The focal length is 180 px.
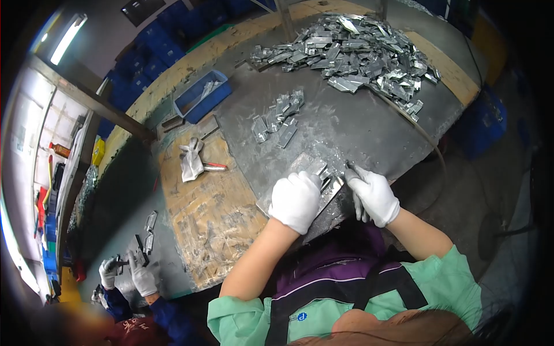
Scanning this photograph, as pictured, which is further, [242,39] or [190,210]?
[242,39]

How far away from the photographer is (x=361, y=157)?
0.383m

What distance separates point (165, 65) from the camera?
1.746 meters

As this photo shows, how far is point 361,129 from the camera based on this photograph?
0.403m

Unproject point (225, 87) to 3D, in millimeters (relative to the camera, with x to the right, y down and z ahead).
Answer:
(-159, -327, 524)

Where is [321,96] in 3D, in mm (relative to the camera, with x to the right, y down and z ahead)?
(143, -251, 453)

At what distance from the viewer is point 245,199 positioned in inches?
17.11

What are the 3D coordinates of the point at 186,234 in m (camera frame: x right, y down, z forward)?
(-0.246, 0.143, 0.455)

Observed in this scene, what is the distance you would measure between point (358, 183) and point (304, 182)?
3.67 inches

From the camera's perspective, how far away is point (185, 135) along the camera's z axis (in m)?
0.557

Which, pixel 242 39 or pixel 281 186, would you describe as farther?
pixel 242 39

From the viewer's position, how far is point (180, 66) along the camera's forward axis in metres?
0.732

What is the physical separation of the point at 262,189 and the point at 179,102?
0.463 meters

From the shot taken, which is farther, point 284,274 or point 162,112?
point 162,112

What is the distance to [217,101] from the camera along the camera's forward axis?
1.773 feet

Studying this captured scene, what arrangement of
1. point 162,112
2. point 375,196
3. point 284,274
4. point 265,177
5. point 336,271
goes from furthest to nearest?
point 162,112, point 284,274, point 265,177, point 336,271, point 375,196

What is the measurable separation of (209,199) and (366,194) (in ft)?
1.254

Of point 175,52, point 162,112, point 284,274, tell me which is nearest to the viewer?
point 284,274

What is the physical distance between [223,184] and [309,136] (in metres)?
0.258

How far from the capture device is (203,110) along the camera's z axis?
0.533 meters

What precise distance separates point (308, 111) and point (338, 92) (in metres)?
0.113

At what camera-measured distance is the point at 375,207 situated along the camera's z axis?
24.7 cm

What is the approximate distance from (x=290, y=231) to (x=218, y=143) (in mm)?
356
